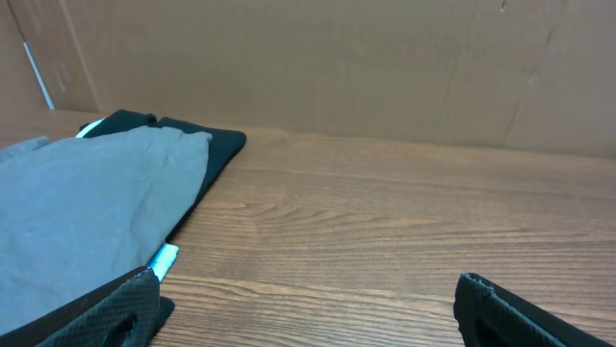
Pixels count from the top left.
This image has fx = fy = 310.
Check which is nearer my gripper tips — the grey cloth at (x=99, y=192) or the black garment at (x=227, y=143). grey cloth
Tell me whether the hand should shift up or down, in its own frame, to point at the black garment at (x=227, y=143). down
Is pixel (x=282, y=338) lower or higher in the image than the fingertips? lower
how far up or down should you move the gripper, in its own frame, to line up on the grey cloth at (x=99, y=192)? down: 8.1 cm
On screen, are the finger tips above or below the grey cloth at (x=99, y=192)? below
